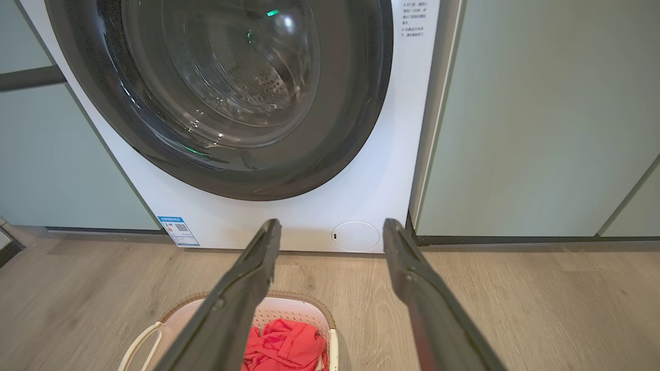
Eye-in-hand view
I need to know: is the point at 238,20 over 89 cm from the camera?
no
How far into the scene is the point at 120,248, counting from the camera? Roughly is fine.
roughly 76 cm
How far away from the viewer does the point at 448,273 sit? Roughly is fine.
roughly 61 cm
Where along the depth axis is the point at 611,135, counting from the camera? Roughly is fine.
roughly 42 cm
